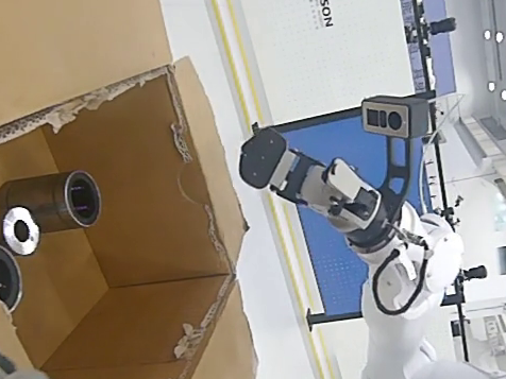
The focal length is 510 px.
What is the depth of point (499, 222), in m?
7.393
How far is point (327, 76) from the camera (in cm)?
307.4
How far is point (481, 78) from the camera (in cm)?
804.0
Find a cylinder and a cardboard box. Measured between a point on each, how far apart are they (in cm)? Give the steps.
Cylinder: pixel (66, 201), depth ≈ 43.6 cm
Cardboard box: pixel (9, 2), depth ≈ 24.4 cm
Difference in the image plane ≈ 10.5 cm
Depth difference = 43.6 - 24.4 = 19.2 cm
Straight-line distance = √(difference in the image plane² + depth difference²) = √(10.5² + 19.2²) = 21.9 cm
